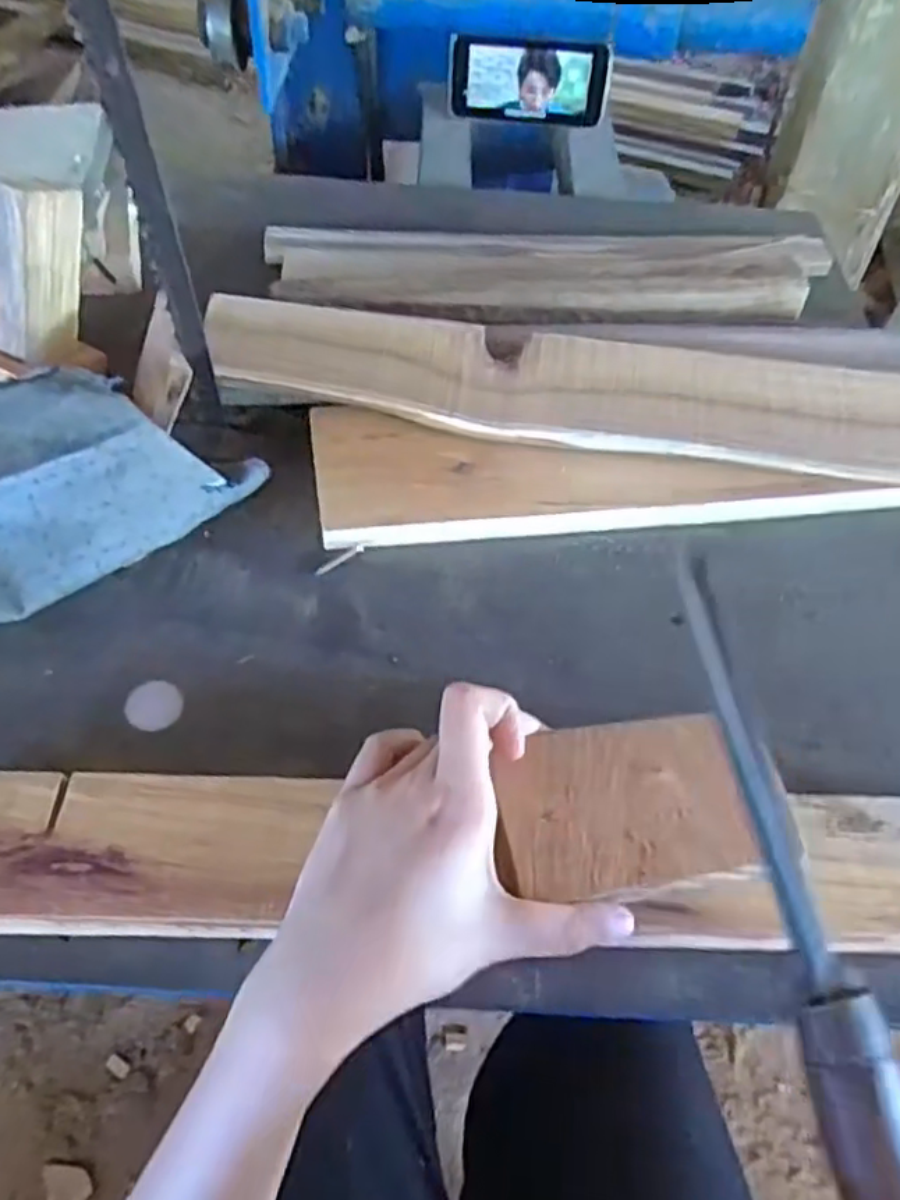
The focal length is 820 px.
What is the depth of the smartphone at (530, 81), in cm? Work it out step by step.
Opposite edges: (450, 78), (608, 86)
Actual size across the view ≈ 15.2 cm
Apparent size = √((608 - 450)² + (86 - 78)²) = 158 px
Depth = focal length · actual size / apparent size = 820 · 15.2 / 158 = 78.9 cm
